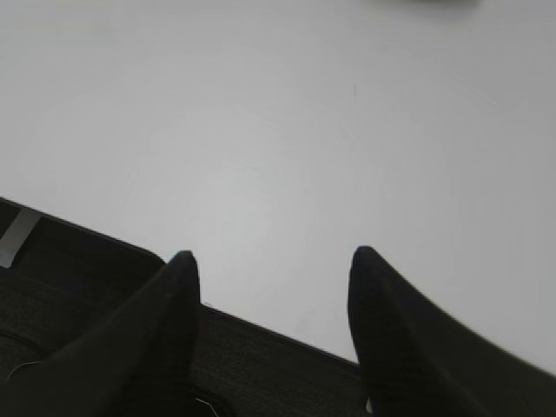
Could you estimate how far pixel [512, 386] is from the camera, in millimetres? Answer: Around 61 mm
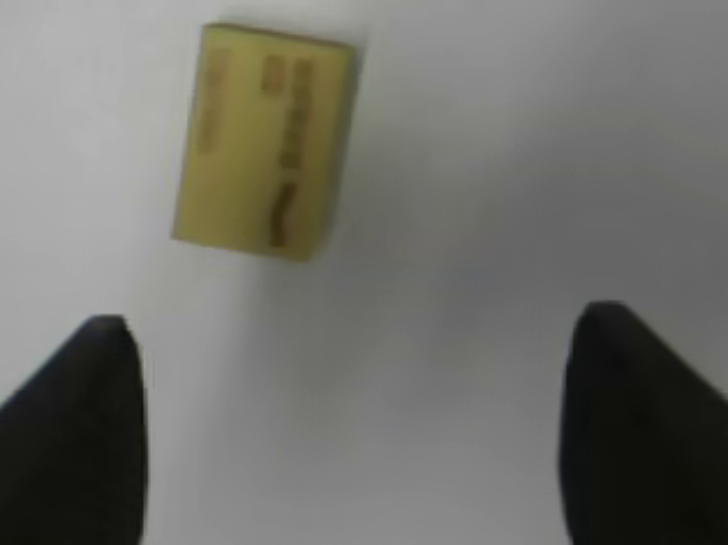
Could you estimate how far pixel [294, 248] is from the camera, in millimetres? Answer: Around 156 mm
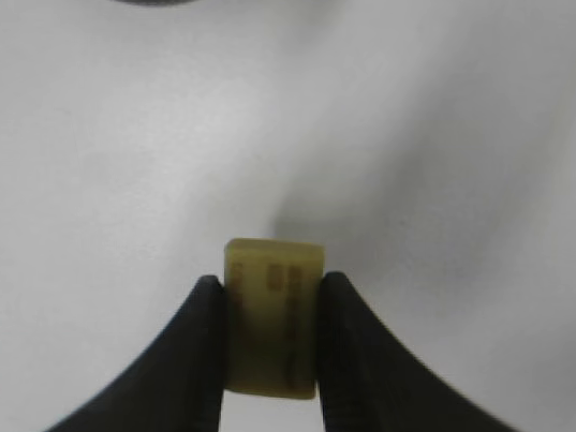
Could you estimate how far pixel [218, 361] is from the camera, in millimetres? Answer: Around 102 mm
